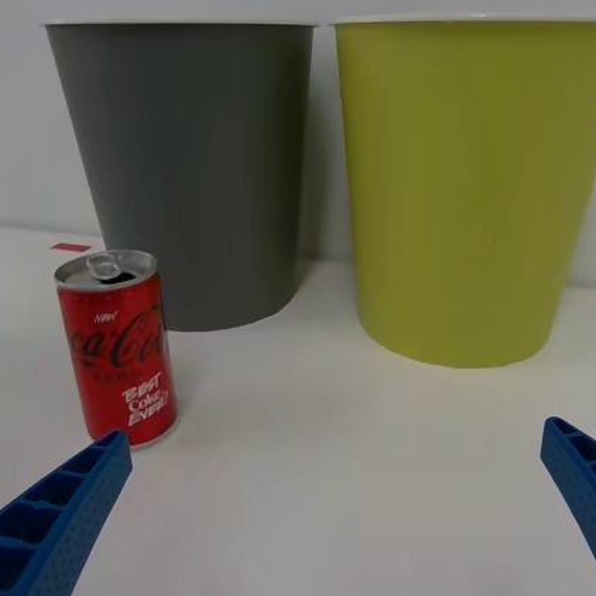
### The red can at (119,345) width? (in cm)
Maybe 4.9 cm.

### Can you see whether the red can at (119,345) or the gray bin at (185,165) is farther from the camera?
I think the gray bin.

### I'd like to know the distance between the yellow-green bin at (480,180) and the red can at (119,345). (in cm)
Straight line: 22.5 cm.

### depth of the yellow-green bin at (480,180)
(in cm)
Around 33.2 cm.

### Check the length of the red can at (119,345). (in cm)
It's 11.2 cm long.

